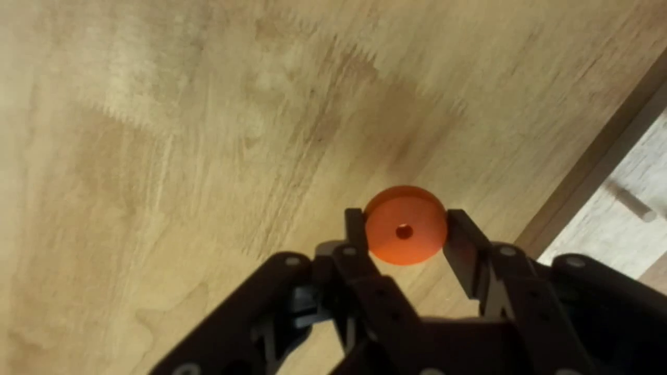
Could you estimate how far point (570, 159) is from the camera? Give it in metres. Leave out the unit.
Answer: 0.188
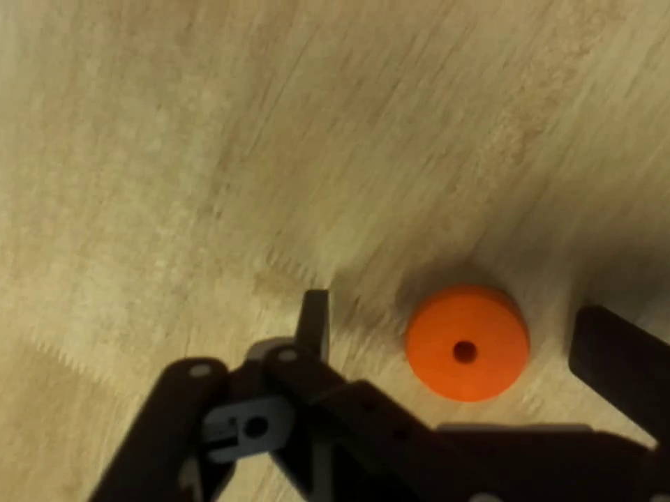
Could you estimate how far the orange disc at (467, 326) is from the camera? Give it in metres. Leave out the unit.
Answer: 0.149
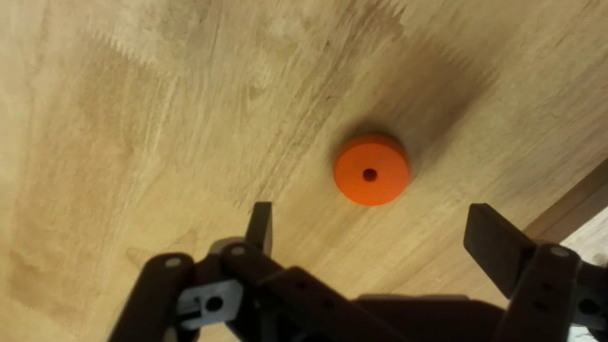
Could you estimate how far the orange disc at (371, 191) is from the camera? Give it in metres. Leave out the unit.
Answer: 0.181
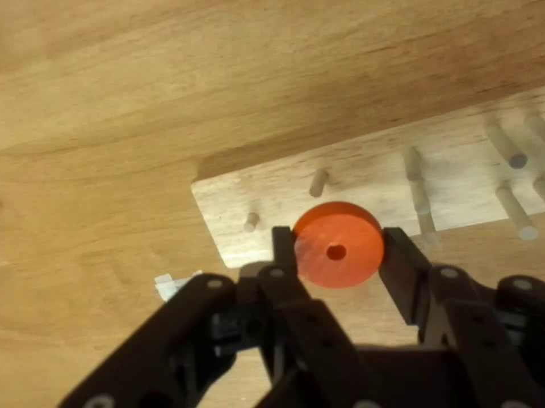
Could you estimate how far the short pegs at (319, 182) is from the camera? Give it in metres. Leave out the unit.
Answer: 0.194
